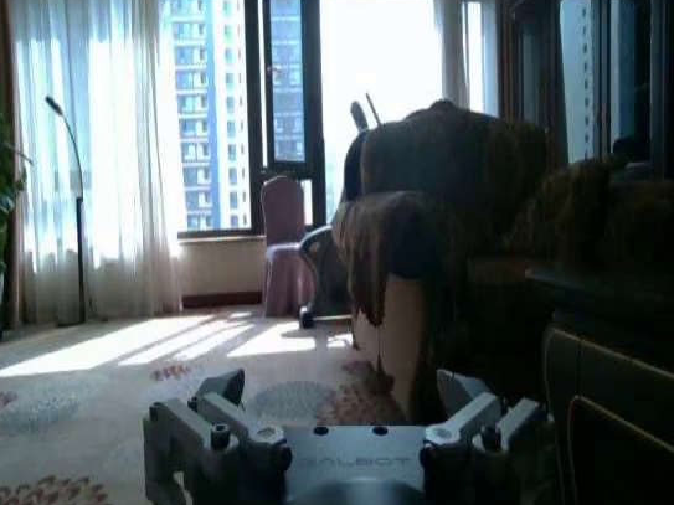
Which one's further back, the dark cabinet at pixel 639,317 or the point at 462,39? The point at 462,39.
Where along the depth axis is the point at 66,413, counting from the camera? 1.71 m.
In this picture, how far from the camera is the point at 104,86? 3.43 m.
Tell me by how much the point at 258,156 is farther from the camera than the point at 436,191. 2.00 m.
What's the depth of the point at 446,190 in this frame? 1.90 m.
What's the camera's distance to the point at 16,266? 3.25 m.
